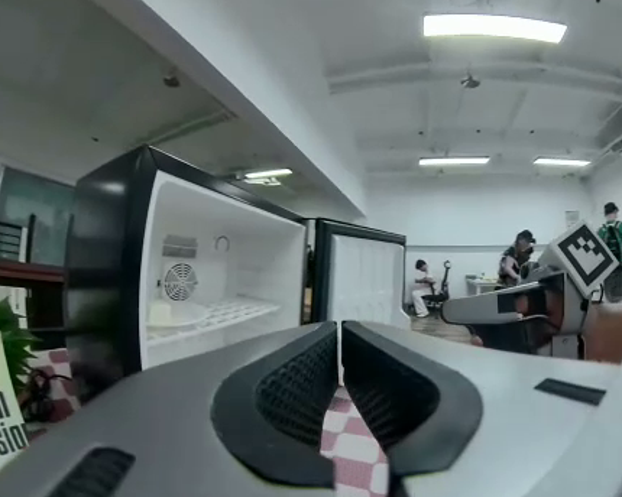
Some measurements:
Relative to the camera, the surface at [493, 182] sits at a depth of 12ft.
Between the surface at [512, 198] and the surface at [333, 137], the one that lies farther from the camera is the surface at [512, 198].
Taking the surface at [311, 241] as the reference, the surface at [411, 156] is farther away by 11ft.
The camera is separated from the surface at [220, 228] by 2ft.
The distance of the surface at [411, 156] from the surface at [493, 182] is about 7ft.
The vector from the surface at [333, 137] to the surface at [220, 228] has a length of 9ft.
